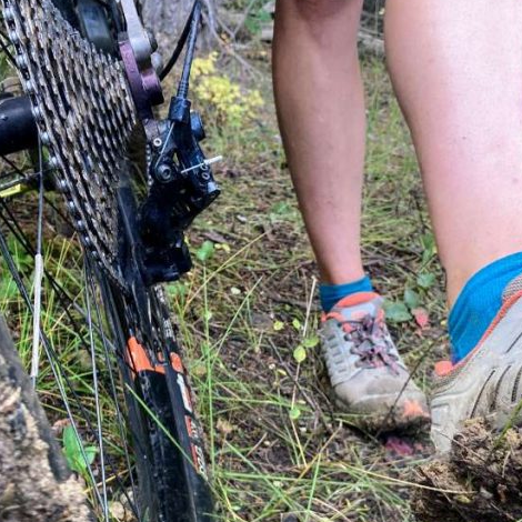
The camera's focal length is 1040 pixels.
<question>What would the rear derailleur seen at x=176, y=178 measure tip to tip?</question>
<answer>18 centimetres</answer>
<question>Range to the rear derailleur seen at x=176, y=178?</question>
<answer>67 centimetres</answer>
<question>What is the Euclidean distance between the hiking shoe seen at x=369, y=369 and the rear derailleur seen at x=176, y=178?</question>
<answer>39 centimetres</answer>
